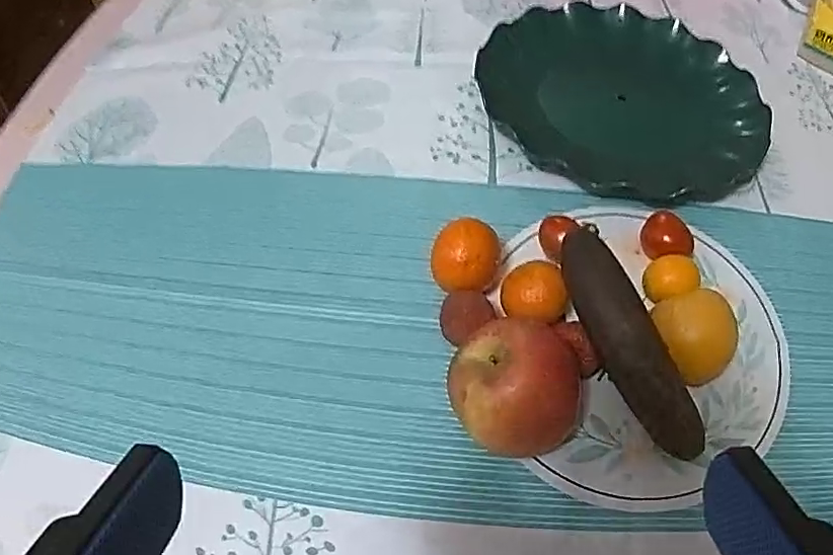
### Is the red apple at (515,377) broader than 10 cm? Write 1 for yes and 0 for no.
0

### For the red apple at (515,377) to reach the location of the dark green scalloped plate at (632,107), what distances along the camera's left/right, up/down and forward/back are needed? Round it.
Right 12 cm, up 18 cm, forward 18 cm.

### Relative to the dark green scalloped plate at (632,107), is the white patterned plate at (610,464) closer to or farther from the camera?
Closer.

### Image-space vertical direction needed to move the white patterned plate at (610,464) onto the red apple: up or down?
Up.

